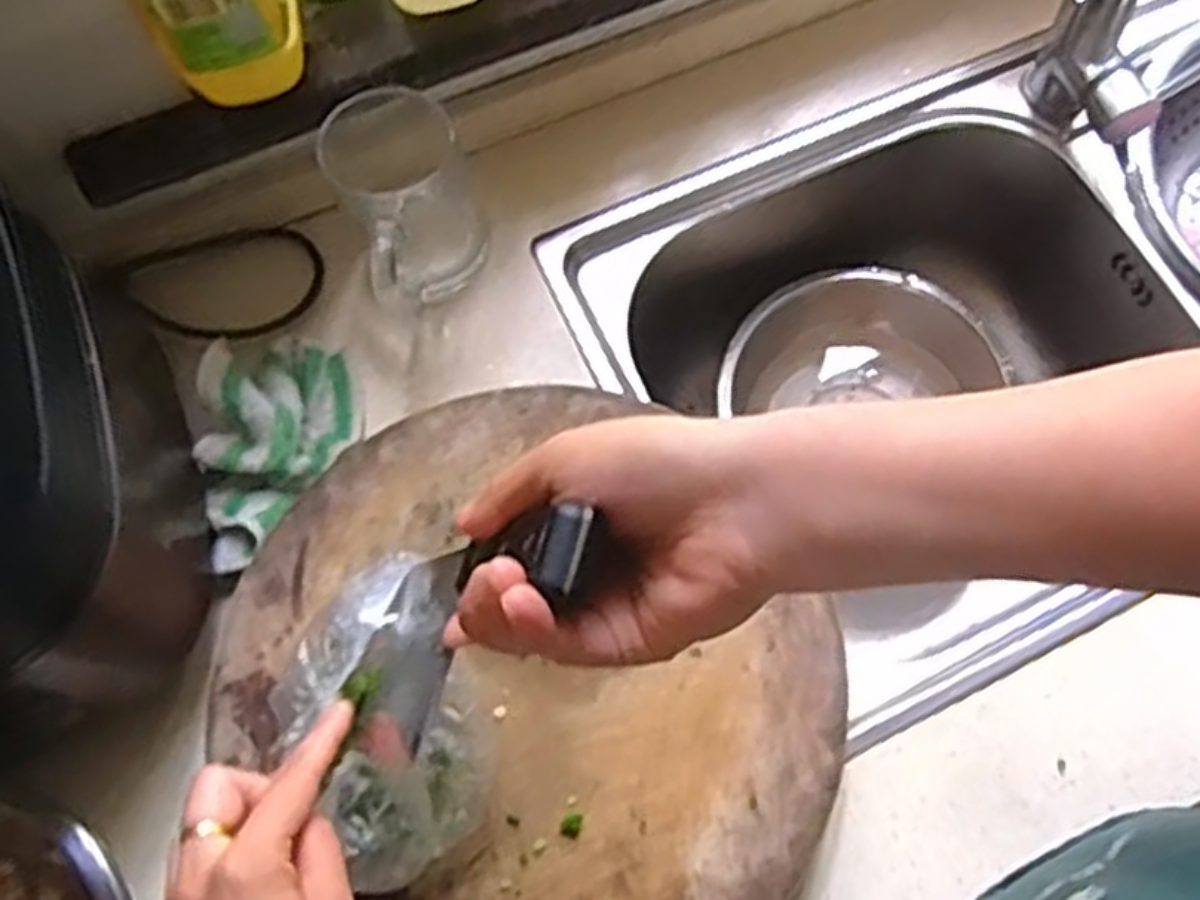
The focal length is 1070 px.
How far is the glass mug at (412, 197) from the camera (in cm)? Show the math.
Edge pixels: (364, 92), (455, 296)
True size ≈ 14.1 cm
Size in the image = √((455 − 364)² + (296 − 92)²) = 223 px
Distance = focal length × true size ÷ size in the image = 1070 × 14.1 ÷ 223 = 67.7 cm
